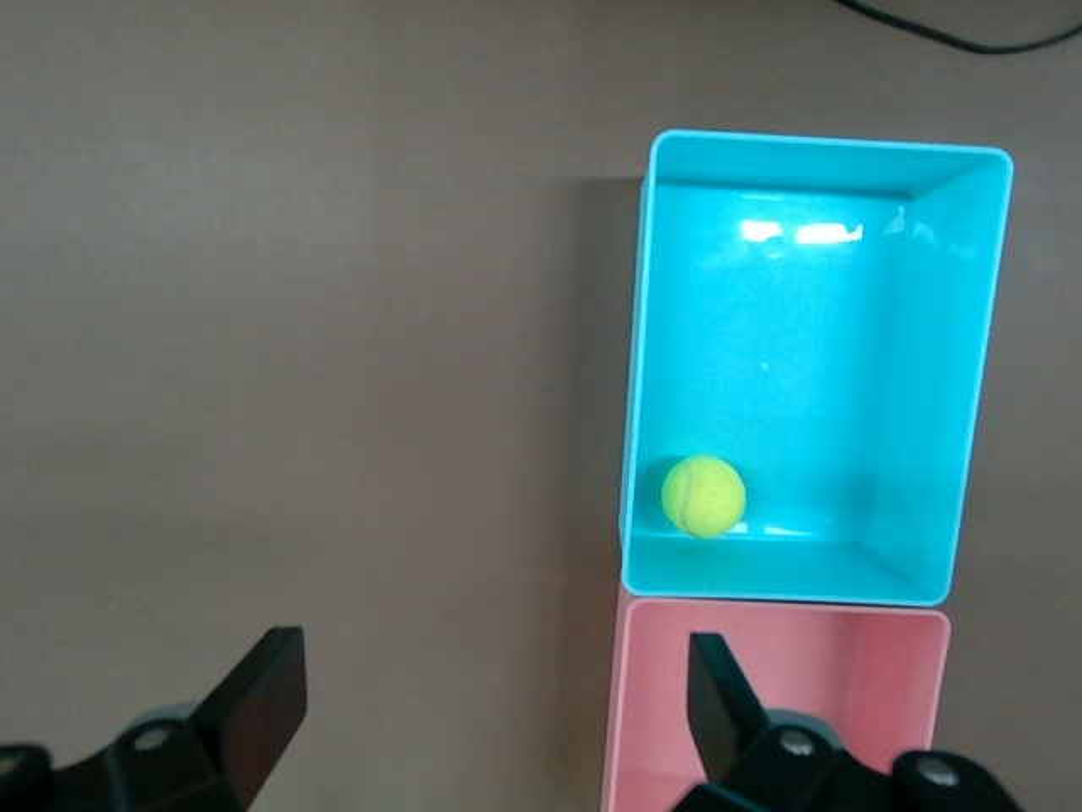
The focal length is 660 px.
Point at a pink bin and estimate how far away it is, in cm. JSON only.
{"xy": [854, 667], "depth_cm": 58.5}
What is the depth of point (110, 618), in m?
0.572
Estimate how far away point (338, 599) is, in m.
0.573
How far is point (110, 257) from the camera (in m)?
0.526
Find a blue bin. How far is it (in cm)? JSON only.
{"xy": [817, 283], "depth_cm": 53.7}
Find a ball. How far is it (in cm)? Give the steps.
Location: (704, 494)
Edge pixels: (661, 496), (744, 496)
Apparent span = 744 - 661 = 83 px
Real span: about 6.4 cm
Depth = focal length * real span / apparent span = 660 * 6.4 / 83 = 50.9 cm
